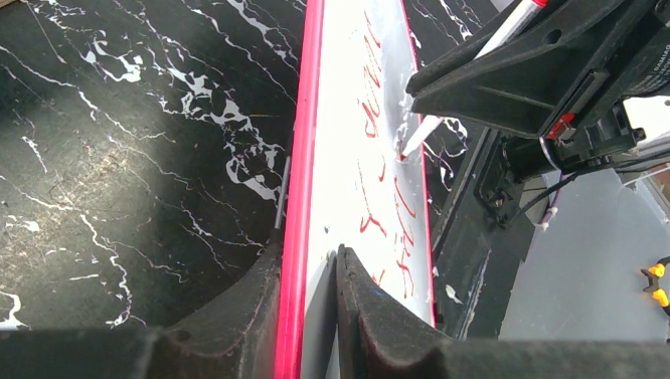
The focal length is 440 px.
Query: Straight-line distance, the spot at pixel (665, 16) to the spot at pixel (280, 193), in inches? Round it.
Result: 11
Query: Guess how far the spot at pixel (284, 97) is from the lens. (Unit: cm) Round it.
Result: 41
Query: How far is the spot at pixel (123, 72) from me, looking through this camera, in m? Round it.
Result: 0.32
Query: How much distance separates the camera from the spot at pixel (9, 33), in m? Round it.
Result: 0.28
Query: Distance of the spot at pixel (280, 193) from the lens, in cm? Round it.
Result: 37
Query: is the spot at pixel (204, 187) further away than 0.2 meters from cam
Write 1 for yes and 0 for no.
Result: 1
